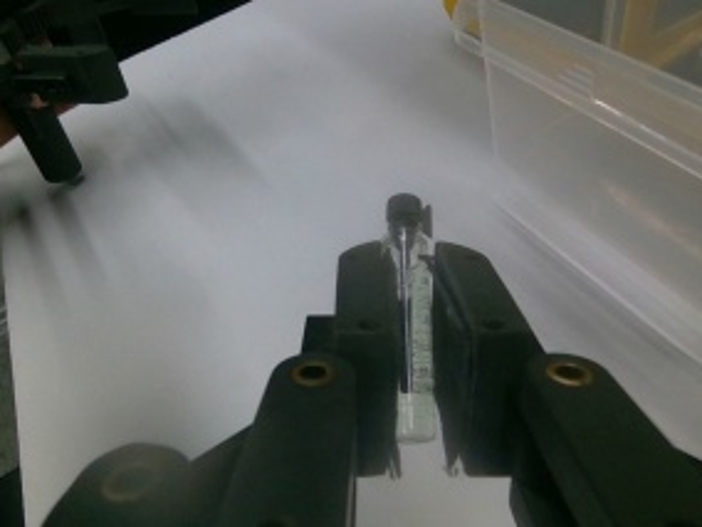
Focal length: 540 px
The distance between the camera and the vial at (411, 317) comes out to 84 mm.
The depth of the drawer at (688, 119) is 124 mm.
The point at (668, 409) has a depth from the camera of 181 mm.
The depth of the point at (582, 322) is 208 mm.
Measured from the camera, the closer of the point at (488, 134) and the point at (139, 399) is the point at (139, 399).
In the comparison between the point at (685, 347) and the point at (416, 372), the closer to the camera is the point at (416, 372).
